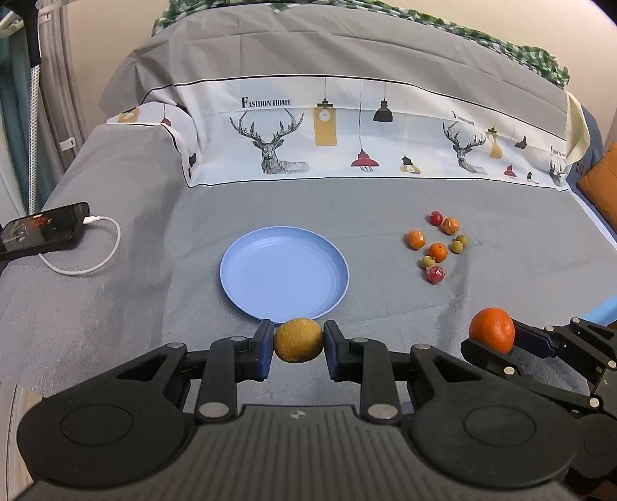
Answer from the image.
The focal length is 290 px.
> Which is closer: the point at (284, 388), the yellow fruit at (298, 340)? Reply in plain English.
The yellow fruit at (298, 340), I think.
> Give the 3D distance separating the point at (250, 150) and the yellow fruit at (298, 340). In centimetres, please. Reply in plain English.
Just about 67.7 centimeters.
> Report the depth value at the point at (88, 127). In centimetres, please. Reply in plain English.
76.6 centimeters.
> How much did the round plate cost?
Can't tell from the photo.
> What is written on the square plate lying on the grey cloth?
The plate is round, not square, and no writing can be seen on it.
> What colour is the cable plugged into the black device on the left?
White.
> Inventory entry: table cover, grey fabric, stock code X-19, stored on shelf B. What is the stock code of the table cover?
X-19
> I need to know if the point at (417, 140) is closer than 200 centimeters to the camera. (yes/no)
Yes
